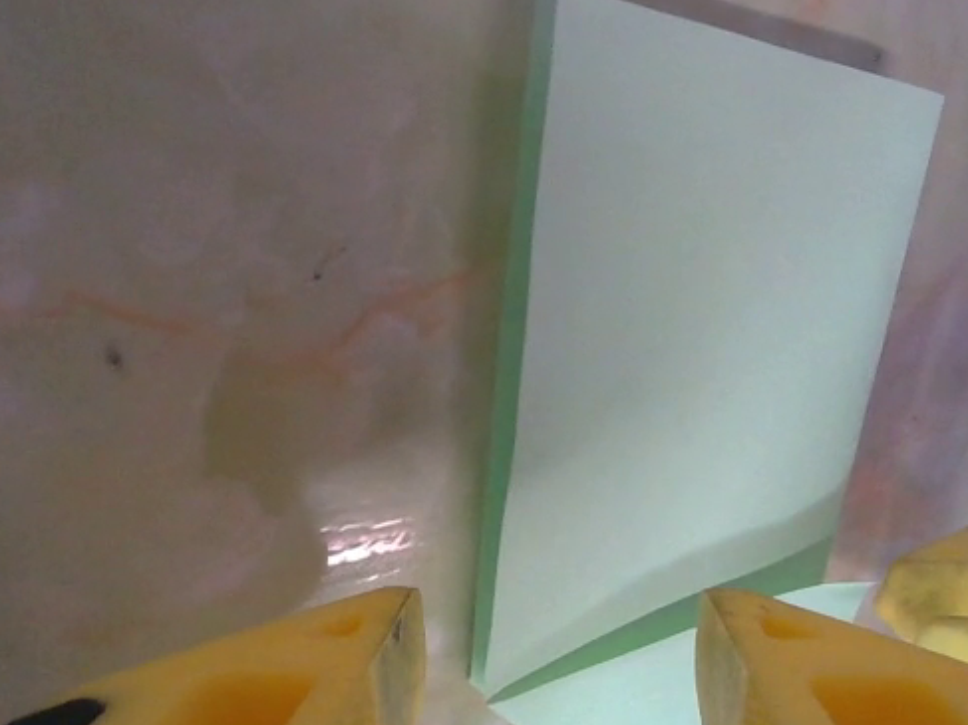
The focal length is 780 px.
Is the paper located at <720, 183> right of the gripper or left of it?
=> Right
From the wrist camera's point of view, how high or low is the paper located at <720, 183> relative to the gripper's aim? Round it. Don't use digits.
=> Up three centimetres
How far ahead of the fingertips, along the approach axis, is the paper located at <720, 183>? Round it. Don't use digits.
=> Six centimetres
